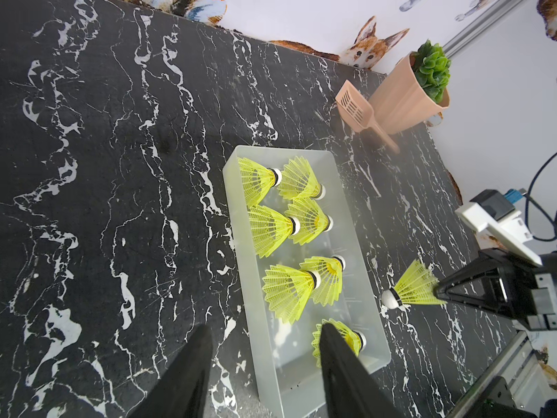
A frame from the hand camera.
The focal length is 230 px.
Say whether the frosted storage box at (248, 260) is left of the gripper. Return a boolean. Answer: true
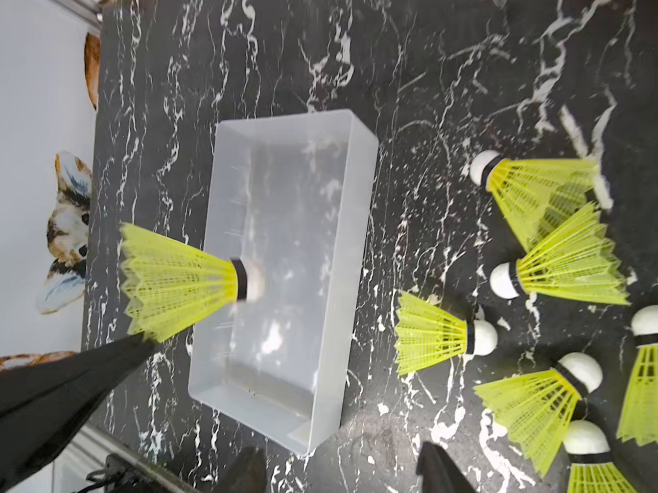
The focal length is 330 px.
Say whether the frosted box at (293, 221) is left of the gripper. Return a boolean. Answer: true
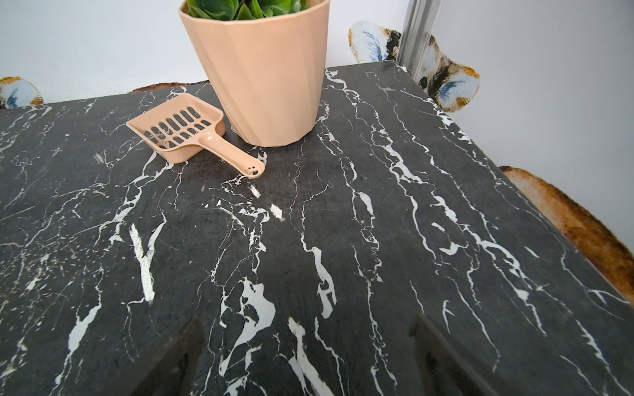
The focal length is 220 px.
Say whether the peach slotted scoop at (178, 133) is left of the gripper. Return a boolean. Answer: true
